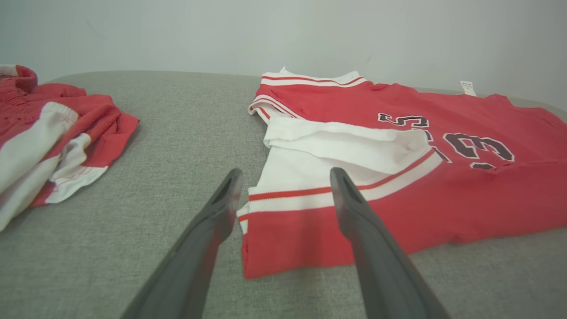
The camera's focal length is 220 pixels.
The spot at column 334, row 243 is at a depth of 13.8 centimetres.
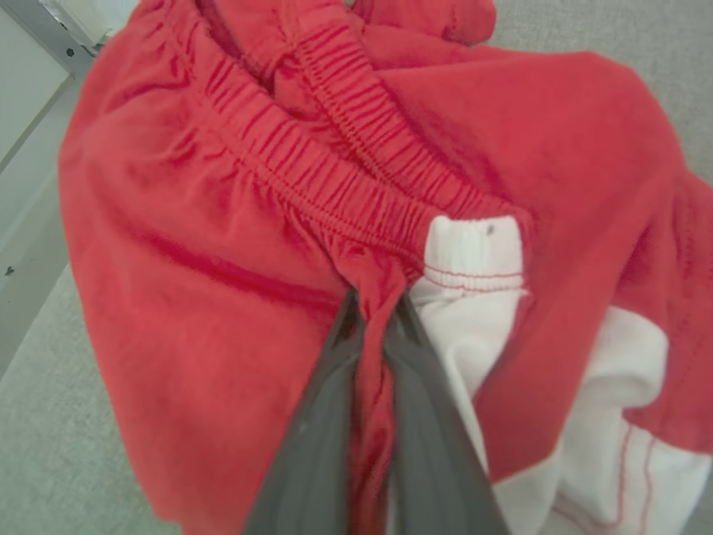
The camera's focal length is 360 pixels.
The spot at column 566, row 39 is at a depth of 12.6 centimetres.
